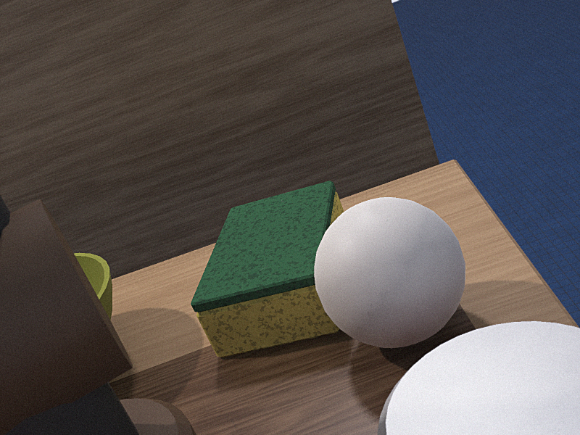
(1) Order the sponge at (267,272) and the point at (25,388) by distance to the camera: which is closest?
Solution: It's the point at (25,388).
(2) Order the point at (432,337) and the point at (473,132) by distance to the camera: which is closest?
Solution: It's the point at (432,337).
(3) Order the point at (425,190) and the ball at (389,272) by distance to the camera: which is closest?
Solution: It's the ball at (389,272).
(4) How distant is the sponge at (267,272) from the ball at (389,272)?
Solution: It comes to 0.080 metres.
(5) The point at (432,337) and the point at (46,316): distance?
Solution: Straight line: 0.171 metres.
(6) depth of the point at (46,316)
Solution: Roughly 0.207 metres.
